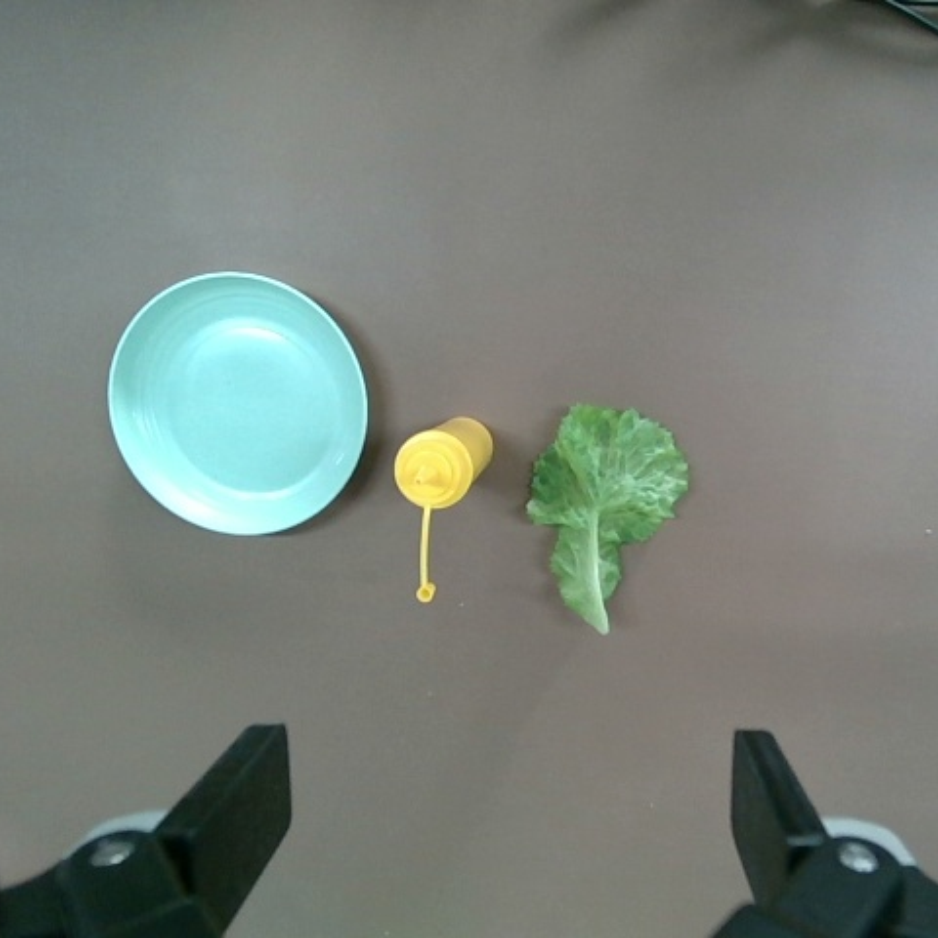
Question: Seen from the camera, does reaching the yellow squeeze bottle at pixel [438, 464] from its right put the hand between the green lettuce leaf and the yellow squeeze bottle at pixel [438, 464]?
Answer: yes

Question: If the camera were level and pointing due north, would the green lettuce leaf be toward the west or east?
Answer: east

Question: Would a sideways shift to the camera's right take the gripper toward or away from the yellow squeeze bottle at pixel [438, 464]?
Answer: away from

